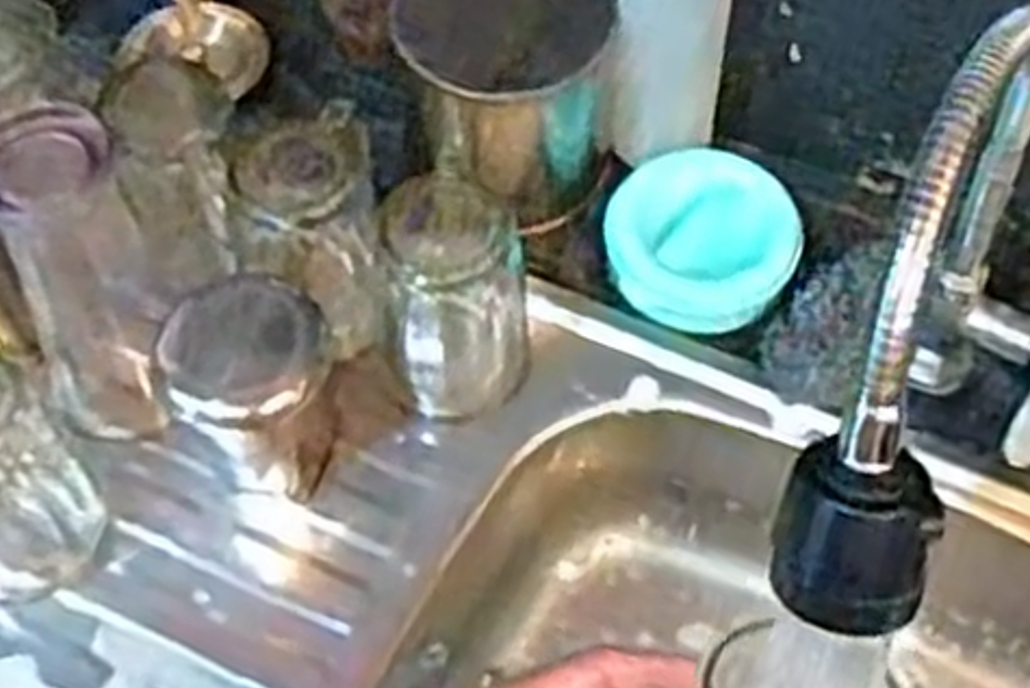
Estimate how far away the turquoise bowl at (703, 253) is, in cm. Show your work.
Opposite edges: (603, 241), (804, 241)
Actual span ~ 10.9 cm
Span in pixels = 804 - 603 = 201 px
Focal length ~ 1440 px
Depth = focal length * actual span / span in pixels = 1440 * 10.9 / 201 = 78.1 cm
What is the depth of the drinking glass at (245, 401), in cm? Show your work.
Opposite edges: (248, 273), (248, 488)
Actual span ~ 10.1 cm
Span in pixels = 488 - 273 = 215 px
Depth = focal length * actual span / span in pixels = 1440 * 10.1 / 215 = 67.6 cm
